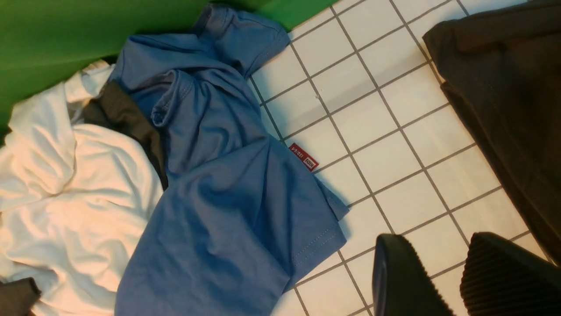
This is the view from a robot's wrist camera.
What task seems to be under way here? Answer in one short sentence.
The gripper seems to be handling or sorting clothes.
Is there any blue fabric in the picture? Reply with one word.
Yes
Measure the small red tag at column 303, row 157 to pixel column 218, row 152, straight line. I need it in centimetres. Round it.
8 centimeters.
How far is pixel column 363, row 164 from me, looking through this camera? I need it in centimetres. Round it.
34 centimeters.
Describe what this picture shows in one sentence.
Blue, white and dark pieces of cloth lie on and around a white surface with a dark grid, with something green along the top left and black ridged gripper fingers at the bottom right.
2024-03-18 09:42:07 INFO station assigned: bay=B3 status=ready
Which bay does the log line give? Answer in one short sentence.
The log line gives bay B3.
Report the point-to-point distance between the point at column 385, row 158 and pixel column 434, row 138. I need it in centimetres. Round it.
4 centimeters.
